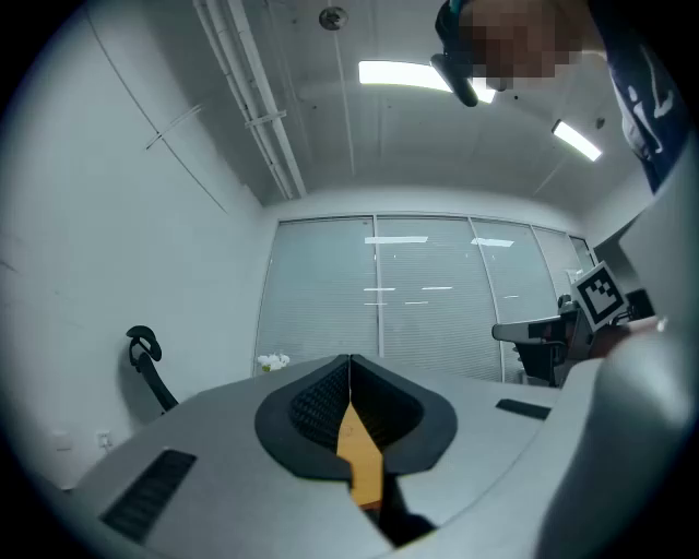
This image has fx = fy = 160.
Prompt: distance camera the spot at pixel (500, 259)
Roughly is fine.
Response: 141 cm

Prompt: distance from the spot at pixel (501, 301) to the spot at pixel (441, 154)? Roughly is fine.
Response: 235 cm

Prompt: Looking at this photo, is the spot at pixel (267, 176) farther from the camera than the spot at pixel (501, 301)? Reply YES or NO.
Response: YES

Prompt: how about the spot at pixel (256, 246), is it farther than 100 cm from the camera
Reply YES or NO.
Response: YES

Prompt: please estimate depth for the spot at pixel (386, 323)
Roughly is fine.
Response: 130 cm

